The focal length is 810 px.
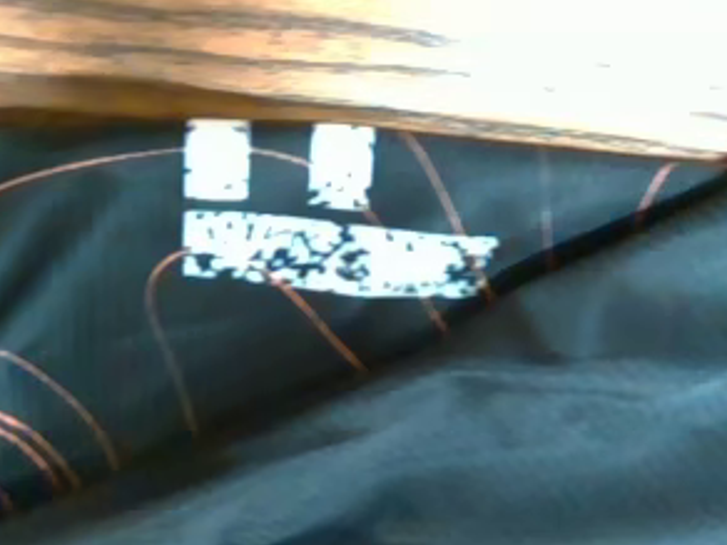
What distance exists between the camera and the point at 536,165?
13.2cm

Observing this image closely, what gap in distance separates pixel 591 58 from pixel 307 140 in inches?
1.79

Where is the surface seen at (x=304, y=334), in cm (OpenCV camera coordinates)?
(-1.0, 1.1, 14.0)

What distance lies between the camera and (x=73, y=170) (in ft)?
0.423

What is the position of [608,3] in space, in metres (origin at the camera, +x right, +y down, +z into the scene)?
(0.036, -0.039, 0.120)

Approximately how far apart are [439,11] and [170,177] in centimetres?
4.9

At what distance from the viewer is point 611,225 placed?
13.4cm

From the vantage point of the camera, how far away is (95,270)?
0.437 feet

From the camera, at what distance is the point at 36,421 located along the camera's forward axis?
0.145m

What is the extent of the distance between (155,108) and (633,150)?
0.077 metres

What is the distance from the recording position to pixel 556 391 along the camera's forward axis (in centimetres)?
13.4

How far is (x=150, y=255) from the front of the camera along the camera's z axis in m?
0.134

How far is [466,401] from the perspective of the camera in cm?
13.5

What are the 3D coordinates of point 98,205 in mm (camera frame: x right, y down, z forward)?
(-42, -11, 131)

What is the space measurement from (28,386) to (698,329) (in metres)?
0.115

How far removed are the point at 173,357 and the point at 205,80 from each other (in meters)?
0.047

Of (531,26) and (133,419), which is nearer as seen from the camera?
(531,26)

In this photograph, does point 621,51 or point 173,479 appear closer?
point 621,51

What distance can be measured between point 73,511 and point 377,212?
0.079 m

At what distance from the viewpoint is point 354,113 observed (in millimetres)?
129
